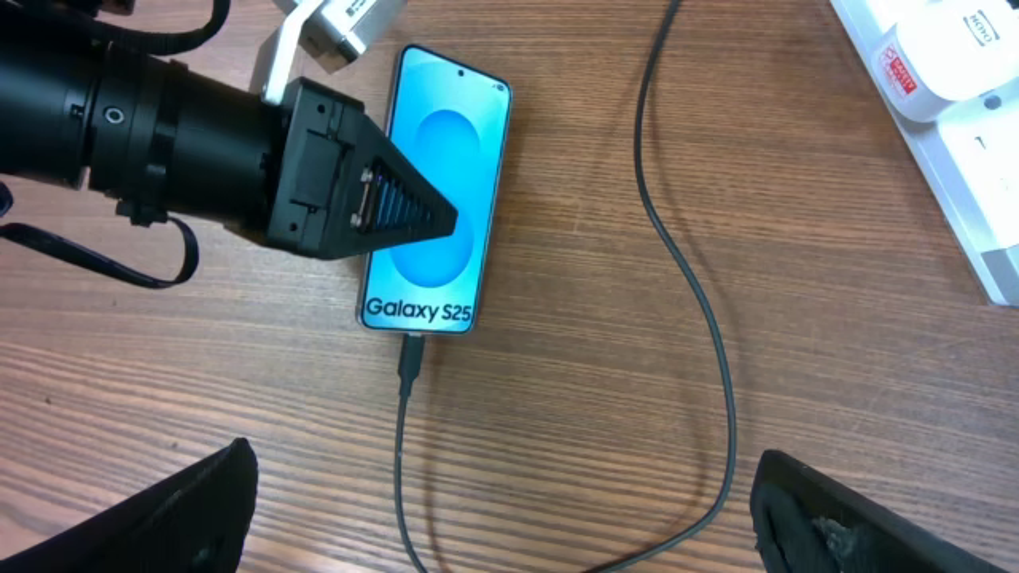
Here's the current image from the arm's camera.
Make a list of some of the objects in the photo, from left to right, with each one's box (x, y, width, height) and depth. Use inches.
- blue smartphone: [358, 46, 155, 288], 10.7 in
- white plastic container: [871, 0, 148, 123], 8.9 in

